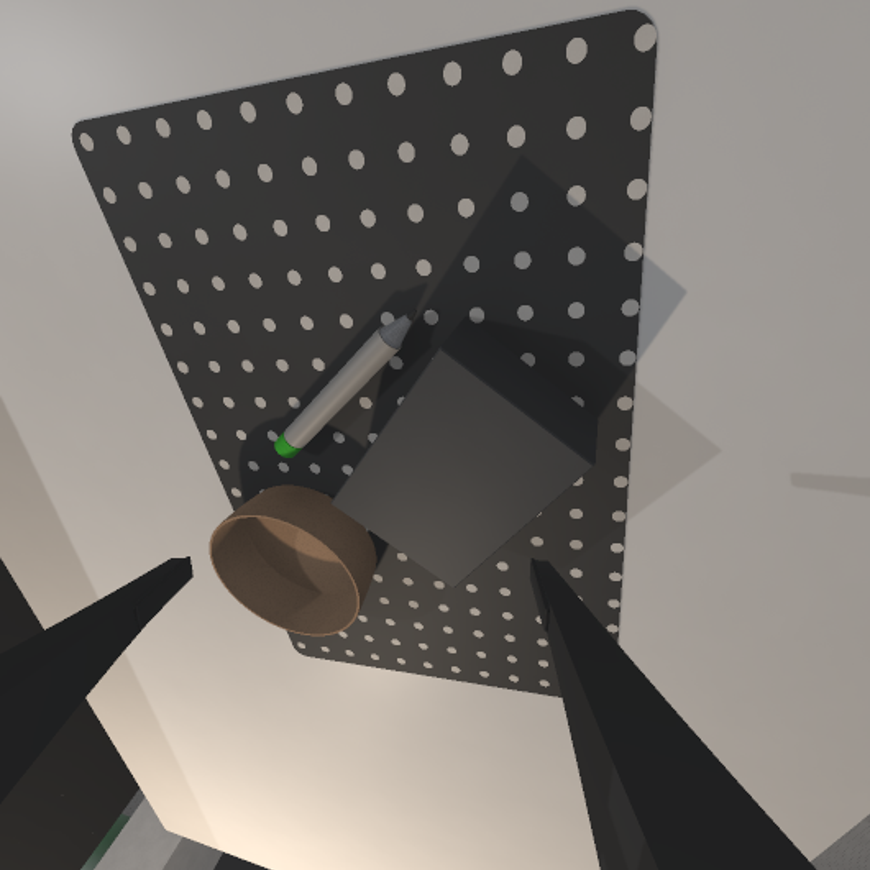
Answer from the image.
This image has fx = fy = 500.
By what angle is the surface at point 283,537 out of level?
0°.

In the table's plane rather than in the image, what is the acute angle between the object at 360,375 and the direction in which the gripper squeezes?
46°.

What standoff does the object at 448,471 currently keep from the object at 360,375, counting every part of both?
2 centimetres.

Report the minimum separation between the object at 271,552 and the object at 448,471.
4 centimetres.

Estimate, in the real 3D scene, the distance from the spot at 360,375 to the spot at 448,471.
8 centimetres.

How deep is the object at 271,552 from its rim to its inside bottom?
4 centimetres.

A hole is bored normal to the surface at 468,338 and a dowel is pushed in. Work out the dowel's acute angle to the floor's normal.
90°.

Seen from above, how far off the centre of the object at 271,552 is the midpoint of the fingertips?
20 centimetres.

